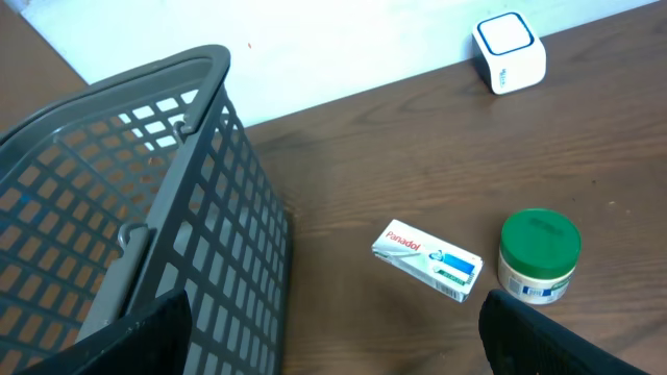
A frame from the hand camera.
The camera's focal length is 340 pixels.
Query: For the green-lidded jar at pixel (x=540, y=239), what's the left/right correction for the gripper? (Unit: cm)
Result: Roughly 18.9cm to the right for the green-lidded jar at pixel (x=540, y=239).
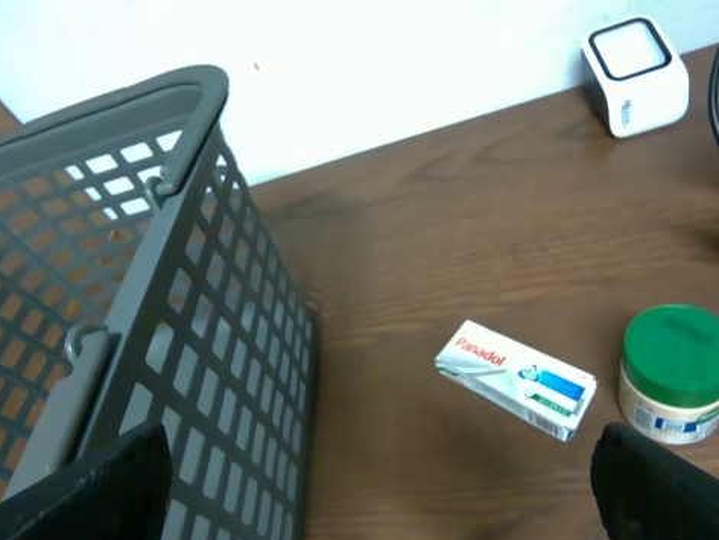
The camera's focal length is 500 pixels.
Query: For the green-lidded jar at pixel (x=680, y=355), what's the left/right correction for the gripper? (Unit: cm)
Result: Roughly 18.8cm to the right for the green-lidded jar at pixel (x=680, y=355).
